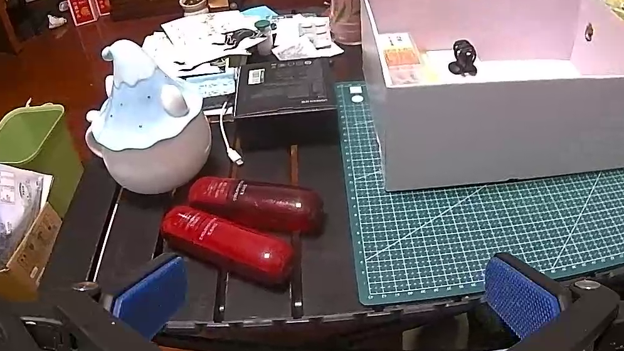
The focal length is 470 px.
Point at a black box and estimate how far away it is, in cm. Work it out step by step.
Location: (285, 102)
Edge pixels: (234, 109), (335, 99)
Size in the image = sqrt((335 - 234)^2 + (109 - 99)^2) = 101 px
Actual size ≈ 10.0 cm
Distance from the camera = focal length * actual size / size in the image = 470 * 10.0 / 101 = 46.5 cm
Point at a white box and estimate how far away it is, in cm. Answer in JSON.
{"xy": [553, 102], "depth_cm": 36.2}
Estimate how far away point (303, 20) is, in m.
0.68
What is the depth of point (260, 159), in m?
0.46
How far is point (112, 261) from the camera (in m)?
0.37
